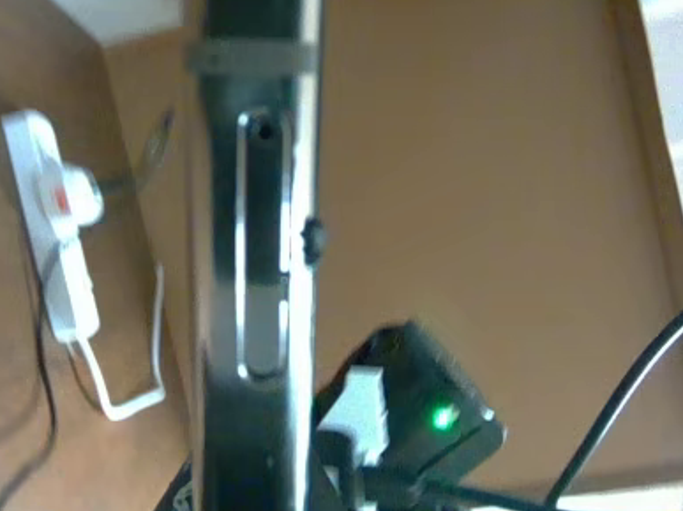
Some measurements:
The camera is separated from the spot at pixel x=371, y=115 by 85.6 cm.
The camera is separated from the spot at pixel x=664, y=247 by 89.7 cm.
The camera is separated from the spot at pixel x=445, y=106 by 86.3 cm.
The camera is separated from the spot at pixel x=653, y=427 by 91.5 cm.
